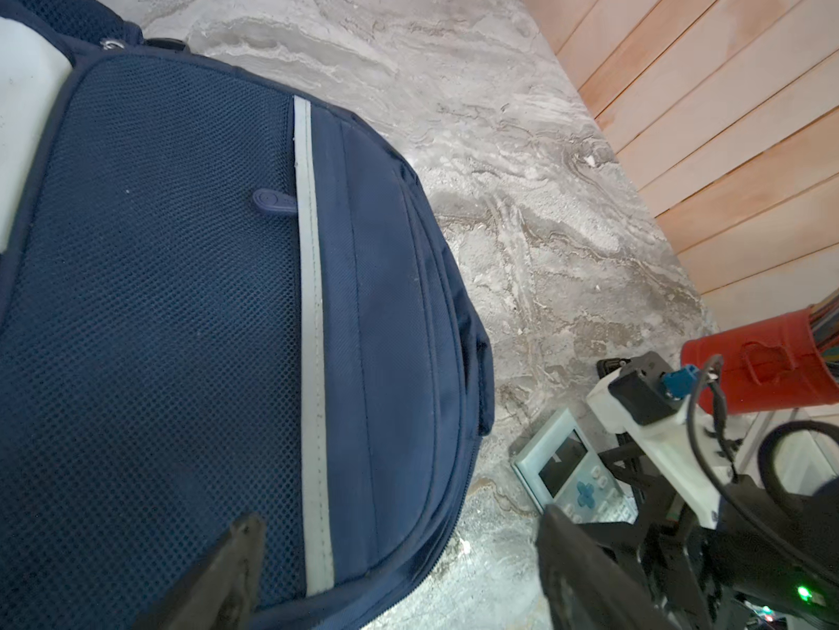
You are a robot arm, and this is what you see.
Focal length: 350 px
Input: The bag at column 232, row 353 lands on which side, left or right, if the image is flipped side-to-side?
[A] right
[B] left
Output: [A]
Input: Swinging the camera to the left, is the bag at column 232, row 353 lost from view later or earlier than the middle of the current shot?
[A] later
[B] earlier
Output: [A]
